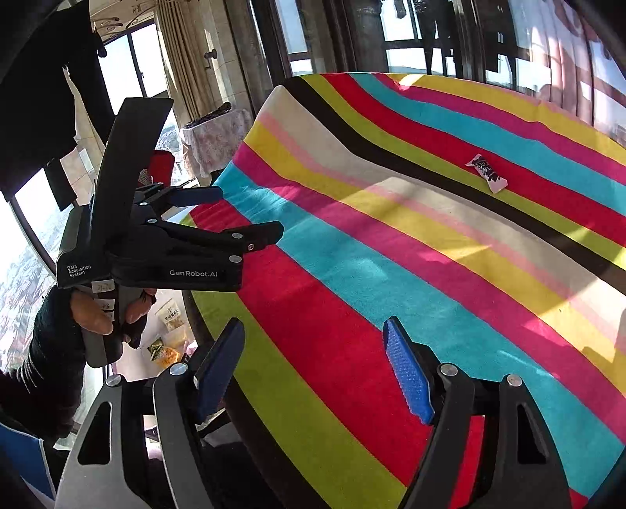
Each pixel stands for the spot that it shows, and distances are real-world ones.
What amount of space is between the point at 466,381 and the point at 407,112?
52.3cm

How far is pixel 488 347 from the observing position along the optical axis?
14.1cm

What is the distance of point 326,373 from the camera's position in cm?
15.8

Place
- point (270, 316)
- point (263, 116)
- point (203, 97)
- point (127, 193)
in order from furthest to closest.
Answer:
point (203, 97), point (263, 116), point (270, 316), point (127, 193)

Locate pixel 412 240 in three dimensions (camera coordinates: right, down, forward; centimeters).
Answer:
(10.5, -2.1, 24.2)

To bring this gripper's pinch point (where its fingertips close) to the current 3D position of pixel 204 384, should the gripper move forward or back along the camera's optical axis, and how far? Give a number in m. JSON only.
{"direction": "back", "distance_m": 0.062}

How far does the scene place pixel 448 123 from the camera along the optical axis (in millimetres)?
363

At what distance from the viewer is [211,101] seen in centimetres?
190.2

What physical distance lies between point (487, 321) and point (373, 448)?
0.132 m

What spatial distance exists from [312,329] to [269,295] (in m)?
0.057

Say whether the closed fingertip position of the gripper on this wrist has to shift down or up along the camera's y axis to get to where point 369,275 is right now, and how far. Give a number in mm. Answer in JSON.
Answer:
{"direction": "up", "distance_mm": 22}

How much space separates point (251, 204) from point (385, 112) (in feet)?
1.119

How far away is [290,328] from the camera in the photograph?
19.3cm

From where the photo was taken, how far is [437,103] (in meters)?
0.378

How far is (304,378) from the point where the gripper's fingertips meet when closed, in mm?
57

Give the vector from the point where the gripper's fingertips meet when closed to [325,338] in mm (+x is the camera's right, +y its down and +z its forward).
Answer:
(8, 24, 51)

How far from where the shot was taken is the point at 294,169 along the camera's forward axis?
42.3 cm

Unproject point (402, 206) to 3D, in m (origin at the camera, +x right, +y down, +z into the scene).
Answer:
(0.113, -0.069, 0.290)

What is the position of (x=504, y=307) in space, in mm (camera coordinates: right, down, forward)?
(167, 42, 159)

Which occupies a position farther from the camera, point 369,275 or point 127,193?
point 369,275

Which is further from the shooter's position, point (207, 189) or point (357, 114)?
point (357, 114)

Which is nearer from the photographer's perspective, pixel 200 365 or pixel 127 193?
pixel 200 365

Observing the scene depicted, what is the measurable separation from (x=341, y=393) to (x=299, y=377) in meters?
0.033

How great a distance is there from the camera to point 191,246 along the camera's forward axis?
4.90 inches

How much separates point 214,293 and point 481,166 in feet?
1.394

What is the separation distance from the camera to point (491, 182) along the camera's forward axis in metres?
0.286

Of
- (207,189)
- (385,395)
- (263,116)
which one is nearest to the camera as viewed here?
(385,395)
